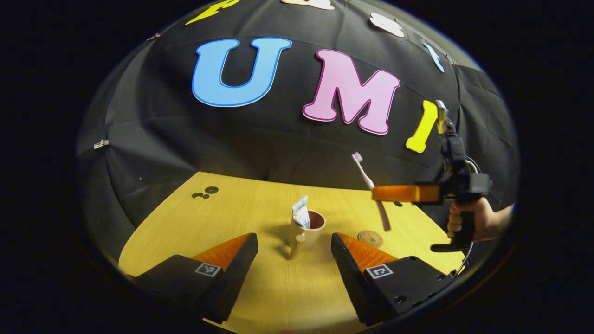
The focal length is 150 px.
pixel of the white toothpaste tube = (x=300, y=210)
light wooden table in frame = yes
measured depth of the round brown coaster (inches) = 15
